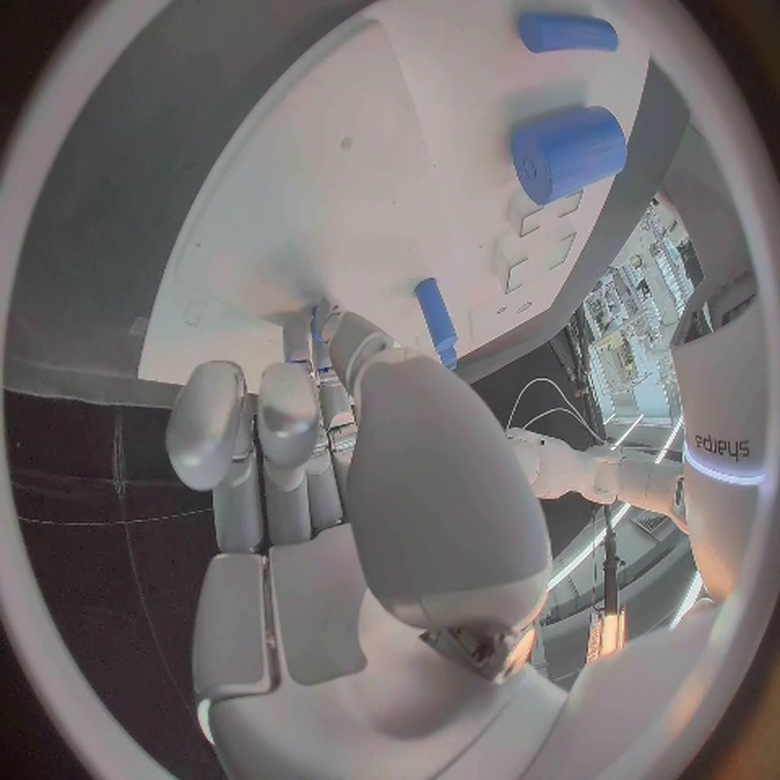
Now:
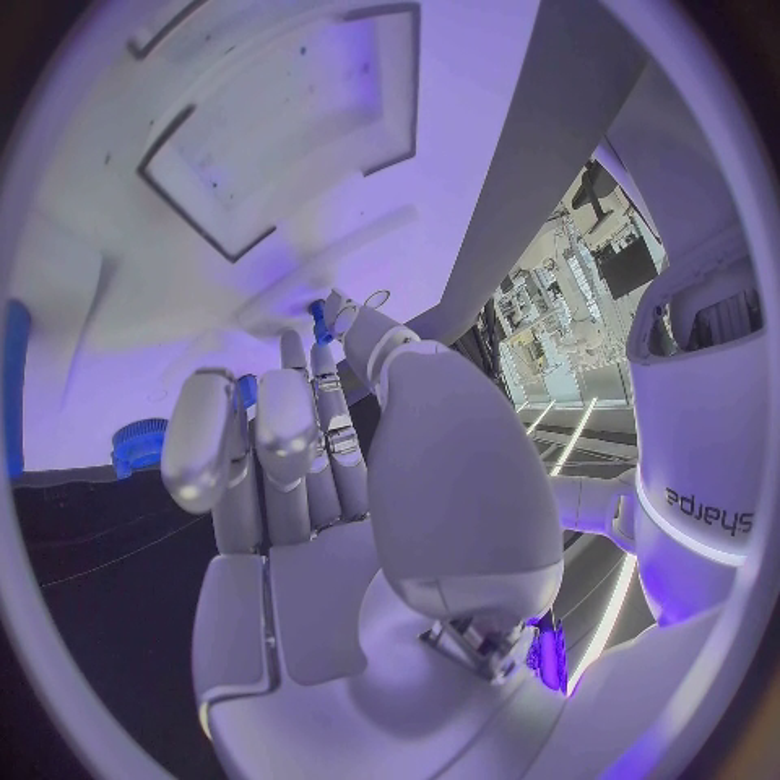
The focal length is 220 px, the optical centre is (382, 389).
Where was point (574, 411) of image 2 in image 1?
[661, 429]
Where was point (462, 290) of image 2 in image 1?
[563, 299]
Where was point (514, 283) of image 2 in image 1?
[602, 281]
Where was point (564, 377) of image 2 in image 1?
[653, 388]
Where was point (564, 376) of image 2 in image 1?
[653, 387]
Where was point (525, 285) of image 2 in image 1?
[613, 283]
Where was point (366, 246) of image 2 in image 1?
[529, 283]
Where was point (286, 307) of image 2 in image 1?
[490, 309]
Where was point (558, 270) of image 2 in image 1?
[645, 268]
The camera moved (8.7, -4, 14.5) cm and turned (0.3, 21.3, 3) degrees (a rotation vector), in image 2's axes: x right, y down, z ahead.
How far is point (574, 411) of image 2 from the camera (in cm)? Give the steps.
Same point in image 1: (661, 429)
Lens distortion: too large to triangulate
Depth: about 291.8 cm
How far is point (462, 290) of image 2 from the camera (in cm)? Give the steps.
Same point in image 1: (563, 299)
Lens distortion: too large to triangulate
Depth: about 27.6 cm
